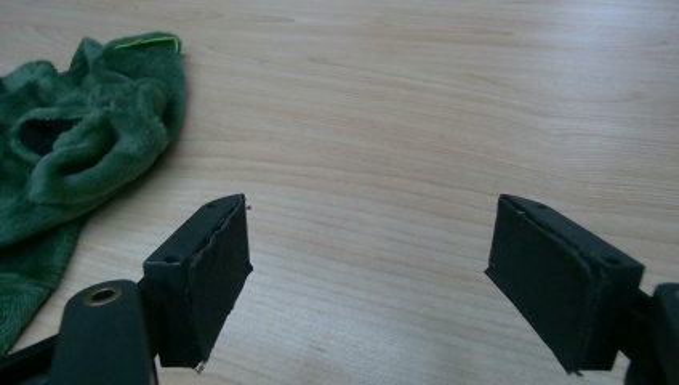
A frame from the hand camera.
**Find the real distance, not the image one, between the garment @ 76,151 and point 117,169. Roughly is fine. Spell it out.**
Two centimetres

**Find the real distance, not the image one, between point 439,340 and point 421,79. Roughly is fine. Spell it out.**
Seventeen centimetres

**Find the real distance, not the image one, between point 566,308 and point 540,198. Roughly is fine. Spell it out.**
Eleven centimetres

**Find the real distance, not the image one, between point 506,273 and point 325,244. Roughly is fine. Spell it out.**
Nine centimetres

